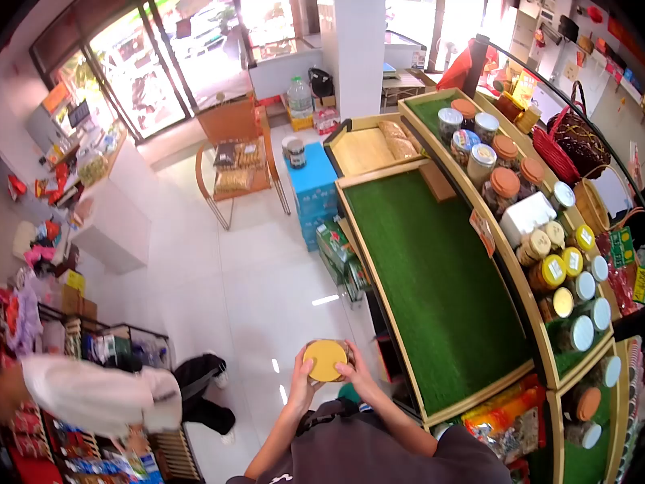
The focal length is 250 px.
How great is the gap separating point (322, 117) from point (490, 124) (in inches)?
80.18

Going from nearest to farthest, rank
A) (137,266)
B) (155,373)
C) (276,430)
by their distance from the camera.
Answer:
(276,430)
(155,373)
(137,266)

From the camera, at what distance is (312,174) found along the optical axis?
4.300 feet

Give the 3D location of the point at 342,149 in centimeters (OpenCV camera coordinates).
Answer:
(13.1, -59.2, 151.1)

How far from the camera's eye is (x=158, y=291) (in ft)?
5.791

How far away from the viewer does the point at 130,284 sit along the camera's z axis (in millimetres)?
1765

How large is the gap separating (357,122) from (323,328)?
1.437 meters

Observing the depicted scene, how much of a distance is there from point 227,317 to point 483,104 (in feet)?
6.522

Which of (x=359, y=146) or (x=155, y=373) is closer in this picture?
(x=155, y=373)

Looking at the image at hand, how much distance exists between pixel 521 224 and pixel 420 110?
1.913ft

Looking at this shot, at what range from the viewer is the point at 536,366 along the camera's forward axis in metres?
0.476

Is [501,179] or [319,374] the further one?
[501,179]

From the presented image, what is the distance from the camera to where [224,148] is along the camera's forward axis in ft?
5.293

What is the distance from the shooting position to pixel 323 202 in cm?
141.6

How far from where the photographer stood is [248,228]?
6.497 feet

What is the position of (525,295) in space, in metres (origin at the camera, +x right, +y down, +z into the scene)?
(0.587, 0.146, 0.526)

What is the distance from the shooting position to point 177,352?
1483 millimetres

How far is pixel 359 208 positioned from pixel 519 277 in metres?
0.807

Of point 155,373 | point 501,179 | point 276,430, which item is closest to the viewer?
point 276,430

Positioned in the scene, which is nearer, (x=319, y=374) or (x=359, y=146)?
(x=319, y=374)

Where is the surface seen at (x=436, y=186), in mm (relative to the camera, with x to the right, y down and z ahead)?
(590, -293, 1165)

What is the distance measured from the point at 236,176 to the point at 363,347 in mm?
1410

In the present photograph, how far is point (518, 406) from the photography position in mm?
592
